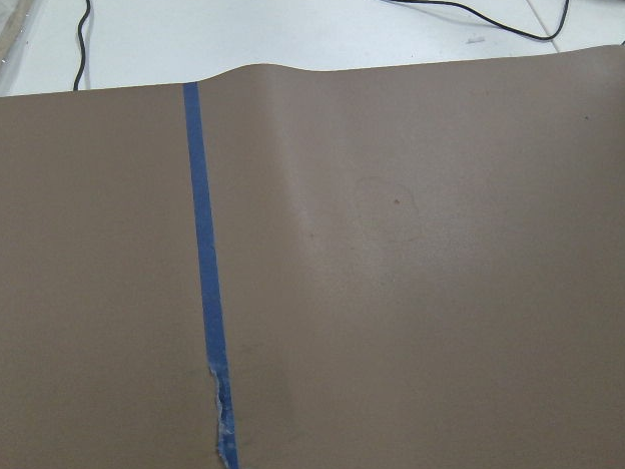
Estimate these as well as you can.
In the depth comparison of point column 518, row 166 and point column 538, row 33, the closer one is point column 518, row 166.
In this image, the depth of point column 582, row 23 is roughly 0.566 metres.
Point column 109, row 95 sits 0.322 metres from the camera.
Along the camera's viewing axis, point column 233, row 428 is 0.229 metres out.
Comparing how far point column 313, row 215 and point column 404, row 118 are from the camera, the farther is point column 404, row 118.
